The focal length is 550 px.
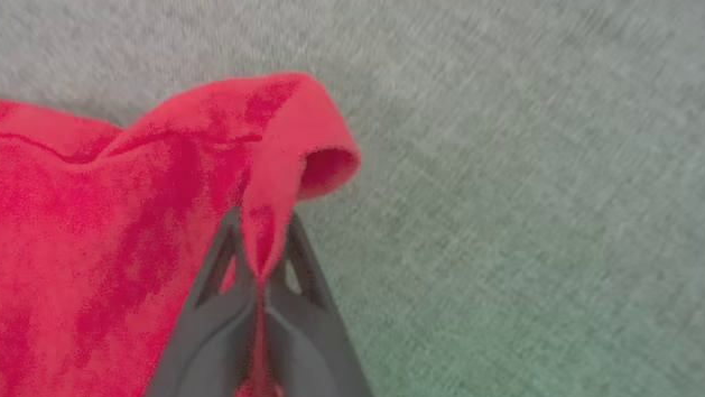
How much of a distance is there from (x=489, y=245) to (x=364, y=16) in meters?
0.055

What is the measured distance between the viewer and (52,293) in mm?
102

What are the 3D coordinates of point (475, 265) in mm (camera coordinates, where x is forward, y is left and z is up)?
(119, -24, -13)

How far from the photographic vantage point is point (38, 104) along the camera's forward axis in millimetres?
116

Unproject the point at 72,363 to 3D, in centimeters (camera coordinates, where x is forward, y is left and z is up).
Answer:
(10.2, 5.3, -3.2)

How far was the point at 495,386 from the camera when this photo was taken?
0.117 metres

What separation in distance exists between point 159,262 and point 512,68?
0.083m

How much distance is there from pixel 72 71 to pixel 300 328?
85 millimetres

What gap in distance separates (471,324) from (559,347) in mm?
17

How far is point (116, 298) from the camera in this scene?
0.338ft

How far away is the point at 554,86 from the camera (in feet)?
0.405

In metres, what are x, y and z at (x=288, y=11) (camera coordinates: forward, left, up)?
(0.121, 0.014, 0.042)

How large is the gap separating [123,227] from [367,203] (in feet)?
0.161

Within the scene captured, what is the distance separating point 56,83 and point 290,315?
84mm

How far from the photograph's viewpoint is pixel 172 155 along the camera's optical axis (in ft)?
0.341

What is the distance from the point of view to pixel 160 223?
0.343 ft

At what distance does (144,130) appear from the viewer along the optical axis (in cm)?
10.3

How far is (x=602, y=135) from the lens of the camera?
0.123 meters
